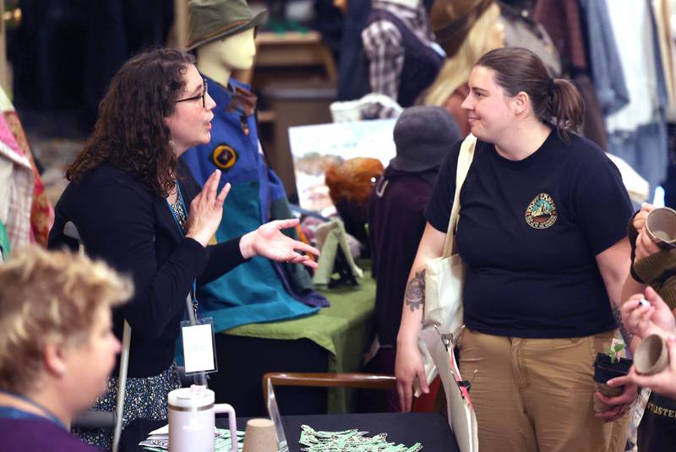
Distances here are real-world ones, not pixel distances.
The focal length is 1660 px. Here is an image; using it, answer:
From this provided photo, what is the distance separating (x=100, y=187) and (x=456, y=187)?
117 cm

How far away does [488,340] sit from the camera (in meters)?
4.39

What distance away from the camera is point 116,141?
3894 millimetres

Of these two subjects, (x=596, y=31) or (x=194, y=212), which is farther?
(x=596, y=31)

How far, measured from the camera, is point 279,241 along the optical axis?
430cm

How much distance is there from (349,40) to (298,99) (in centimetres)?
134

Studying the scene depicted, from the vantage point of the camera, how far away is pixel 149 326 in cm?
373

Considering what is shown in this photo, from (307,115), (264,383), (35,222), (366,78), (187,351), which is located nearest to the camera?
(187,351)

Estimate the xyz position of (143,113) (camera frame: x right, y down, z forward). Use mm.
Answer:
(-462, -267, 3934)

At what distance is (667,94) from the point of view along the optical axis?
991 cm

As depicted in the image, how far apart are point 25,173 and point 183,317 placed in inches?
47.4

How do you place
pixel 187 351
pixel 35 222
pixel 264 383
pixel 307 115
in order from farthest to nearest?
pixel 307 115 → pixel 35 222 → pixel 264 383 → pixel 187 351

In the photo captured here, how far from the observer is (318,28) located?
37.2 feet

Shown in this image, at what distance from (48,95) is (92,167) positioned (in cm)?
424

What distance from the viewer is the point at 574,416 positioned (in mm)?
4247

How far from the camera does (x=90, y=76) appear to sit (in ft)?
24.6

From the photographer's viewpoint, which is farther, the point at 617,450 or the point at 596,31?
the point at 596,31

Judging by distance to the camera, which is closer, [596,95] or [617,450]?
[617,450]

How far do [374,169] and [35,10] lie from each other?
2.24 m

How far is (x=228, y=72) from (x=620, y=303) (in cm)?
220

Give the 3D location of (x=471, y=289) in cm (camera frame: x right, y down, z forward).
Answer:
(36, 17, 450)

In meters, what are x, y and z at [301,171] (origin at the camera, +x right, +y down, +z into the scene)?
(-0.16, -0.24, 7.16)

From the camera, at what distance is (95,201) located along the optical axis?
371cm
